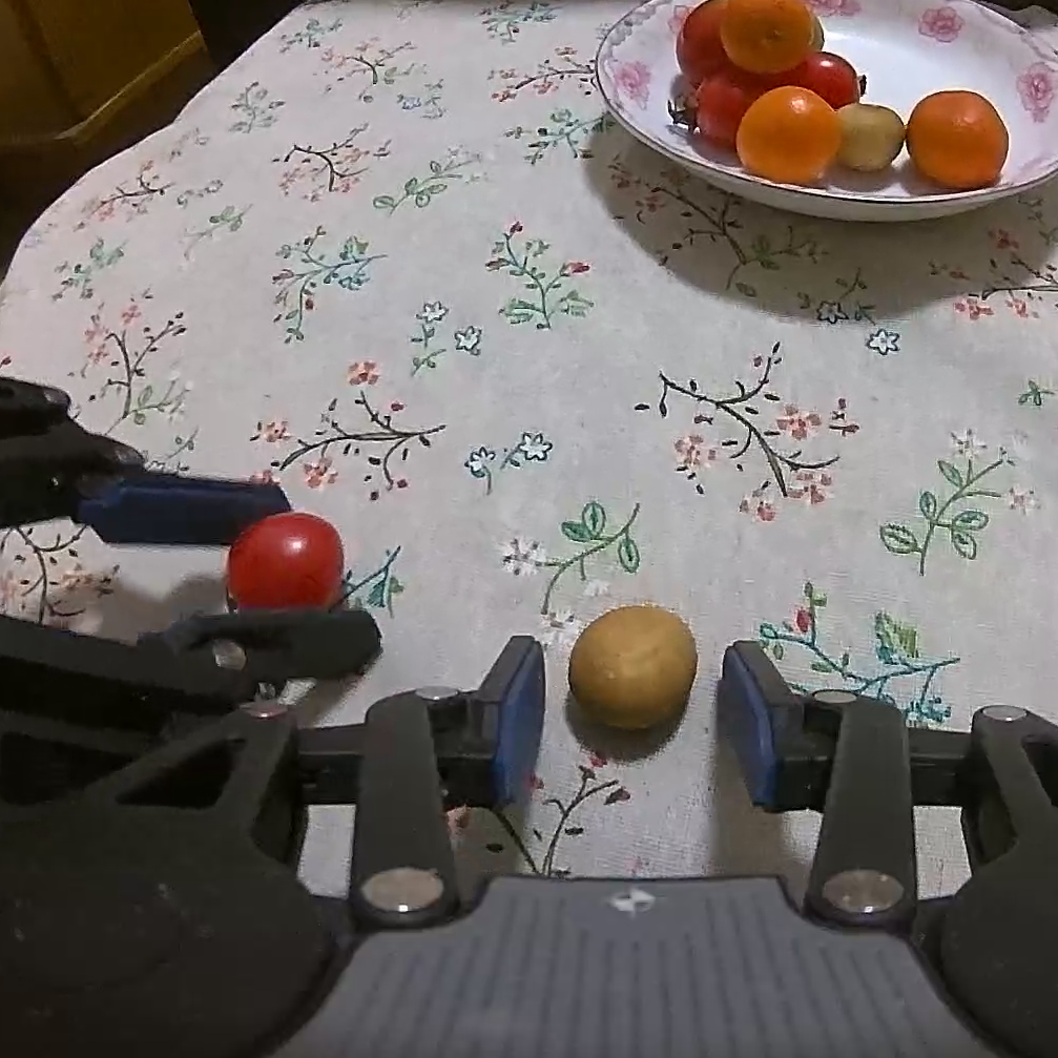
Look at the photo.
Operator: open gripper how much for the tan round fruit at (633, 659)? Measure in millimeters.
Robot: 23
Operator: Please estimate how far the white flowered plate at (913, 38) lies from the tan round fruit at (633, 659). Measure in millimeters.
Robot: 292
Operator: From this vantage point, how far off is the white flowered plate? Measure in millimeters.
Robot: 283
